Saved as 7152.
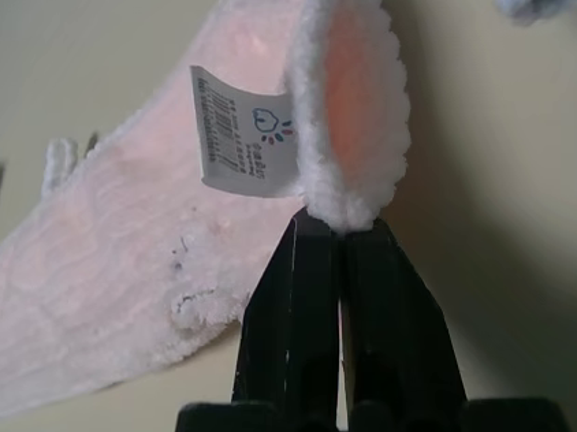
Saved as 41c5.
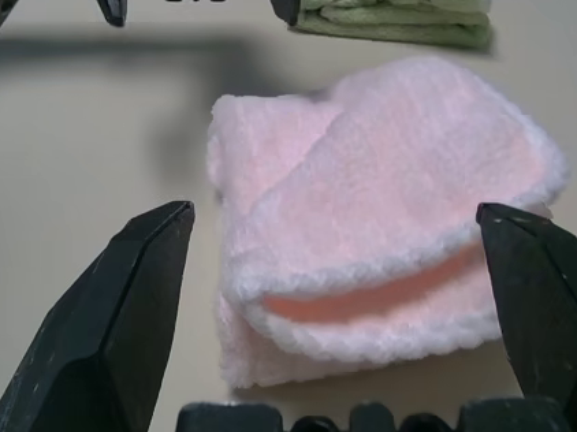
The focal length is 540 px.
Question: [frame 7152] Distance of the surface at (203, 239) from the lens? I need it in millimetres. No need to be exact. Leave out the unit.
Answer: 181

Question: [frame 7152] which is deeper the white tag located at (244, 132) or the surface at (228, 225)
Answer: surface at (228, 225)

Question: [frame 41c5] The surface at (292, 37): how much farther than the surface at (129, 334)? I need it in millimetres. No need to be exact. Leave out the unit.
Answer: 309

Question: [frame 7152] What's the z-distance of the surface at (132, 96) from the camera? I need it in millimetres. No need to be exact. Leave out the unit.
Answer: 291

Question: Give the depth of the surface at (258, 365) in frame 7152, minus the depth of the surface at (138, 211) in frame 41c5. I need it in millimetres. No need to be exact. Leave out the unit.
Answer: -159

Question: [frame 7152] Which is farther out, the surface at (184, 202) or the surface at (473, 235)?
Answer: surface at (184, 202)

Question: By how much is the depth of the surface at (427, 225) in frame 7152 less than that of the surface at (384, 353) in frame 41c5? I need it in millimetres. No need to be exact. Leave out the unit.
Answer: 27

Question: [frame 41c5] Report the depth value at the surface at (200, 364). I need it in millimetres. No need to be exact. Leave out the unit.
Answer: 190

